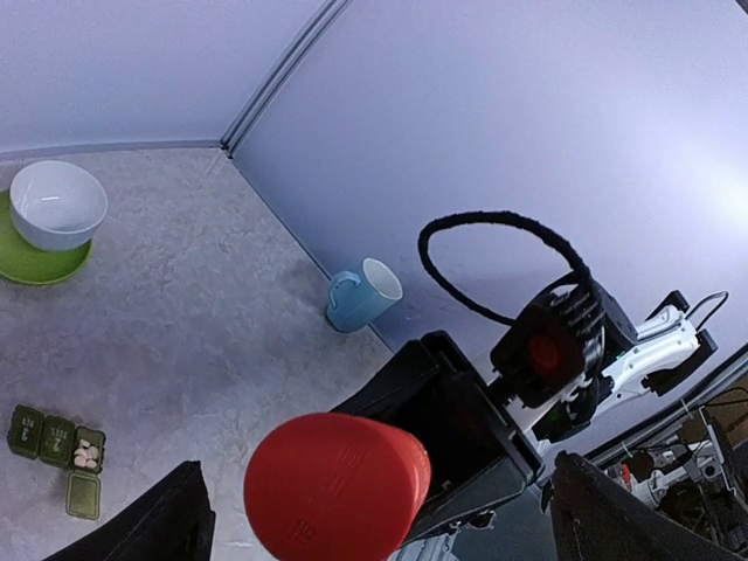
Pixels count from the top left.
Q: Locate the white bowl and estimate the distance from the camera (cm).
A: [55, 202], 37 centimetres
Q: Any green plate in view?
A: Yes
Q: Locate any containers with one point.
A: [55, 443]
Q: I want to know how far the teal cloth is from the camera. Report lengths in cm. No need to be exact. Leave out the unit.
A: No teal cloth in view
